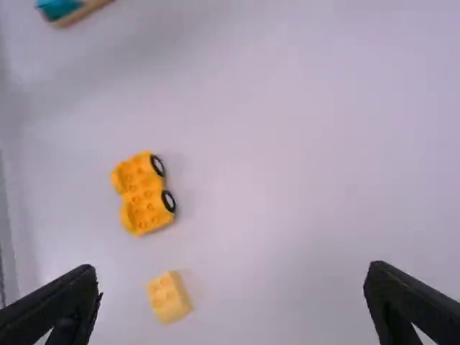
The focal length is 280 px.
Relative to the camera, the studded yellow block seen at (x=168, y=297) sits at a depth of 29 cm.
Width-wise, the studded yellow block seen at (x=168, y=297) comes in at 4 cm.
